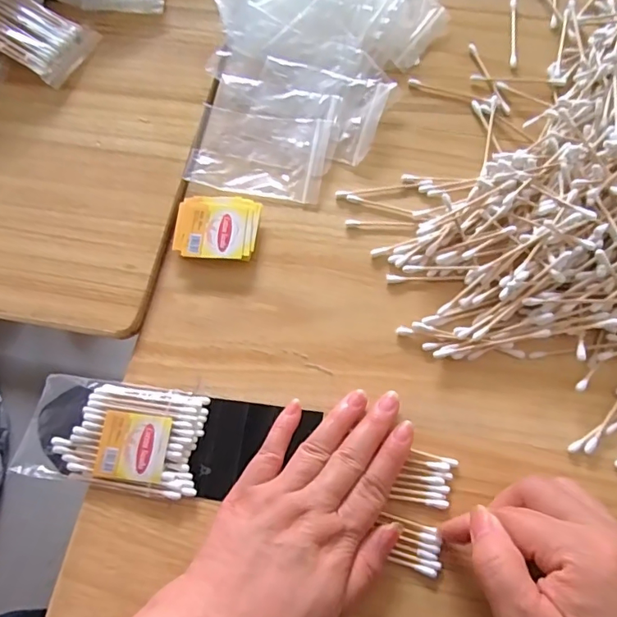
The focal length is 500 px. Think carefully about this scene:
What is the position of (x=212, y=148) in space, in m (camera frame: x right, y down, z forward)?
(-0.074, -0.123, 0.383)

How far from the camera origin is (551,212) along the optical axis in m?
0.320

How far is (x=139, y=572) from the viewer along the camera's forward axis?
0.955 ft

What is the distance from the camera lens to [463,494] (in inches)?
11.61

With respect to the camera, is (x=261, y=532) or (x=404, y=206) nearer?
(x=261, y=532)

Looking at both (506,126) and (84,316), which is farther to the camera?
(506,126)

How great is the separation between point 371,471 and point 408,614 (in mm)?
78

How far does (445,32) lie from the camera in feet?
1.340

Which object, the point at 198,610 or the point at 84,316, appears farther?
the point at 84,316

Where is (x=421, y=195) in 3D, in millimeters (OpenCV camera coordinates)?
(82, -82, 364)

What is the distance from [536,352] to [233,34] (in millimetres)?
334

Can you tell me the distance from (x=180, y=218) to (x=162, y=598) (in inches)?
9.32

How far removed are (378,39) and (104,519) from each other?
39.7 cm

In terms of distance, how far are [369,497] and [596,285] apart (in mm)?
192

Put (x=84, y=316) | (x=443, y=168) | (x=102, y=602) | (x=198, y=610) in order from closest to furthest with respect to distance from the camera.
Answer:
(x=198, y=610)
(x=102, y=602)
(x=84, y=316)
(x=443, y=168)

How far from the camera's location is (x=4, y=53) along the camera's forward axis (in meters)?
0.399

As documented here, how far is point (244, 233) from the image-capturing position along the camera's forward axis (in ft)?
1.149

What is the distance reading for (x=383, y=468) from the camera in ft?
0.944

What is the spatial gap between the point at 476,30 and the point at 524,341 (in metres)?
0.266

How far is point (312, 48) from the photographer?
394 millimetres

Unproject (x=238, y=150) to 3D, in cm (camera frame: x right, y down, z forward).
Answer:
(-5.4, -12.1, 38.3)

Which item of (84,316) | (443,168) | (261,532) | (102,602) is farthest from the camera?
(443,168)

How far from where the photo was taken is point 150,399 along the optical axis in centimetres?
31.9
